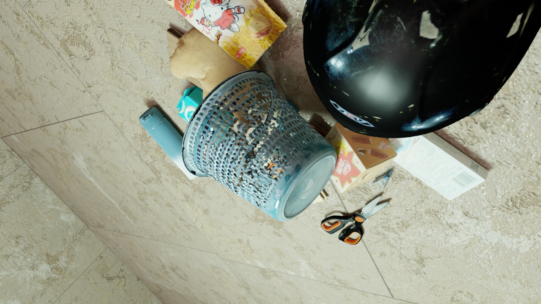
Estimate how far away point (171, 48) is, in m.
0.804
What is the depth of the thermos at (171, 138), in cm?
105.6
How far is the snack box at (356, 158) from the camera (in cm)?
68.0
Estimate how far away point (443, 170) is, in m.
0.641
